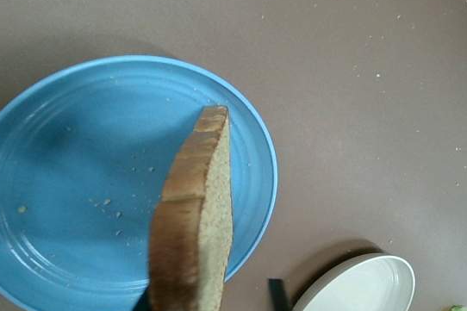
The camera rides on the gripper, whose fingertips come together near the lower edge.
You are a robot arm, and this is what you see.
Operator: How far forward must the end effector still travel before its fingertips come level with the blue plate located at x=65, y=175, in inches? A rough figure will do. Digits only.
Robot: 2
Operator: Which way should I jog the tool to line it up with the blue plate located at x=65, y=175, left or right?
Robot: left
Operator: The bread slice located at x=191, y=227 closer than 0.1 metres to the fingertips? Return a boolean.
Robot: True
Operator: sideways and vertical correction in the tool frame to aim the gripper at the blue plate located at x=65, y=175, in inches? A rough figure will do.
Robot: left 4 and up 2
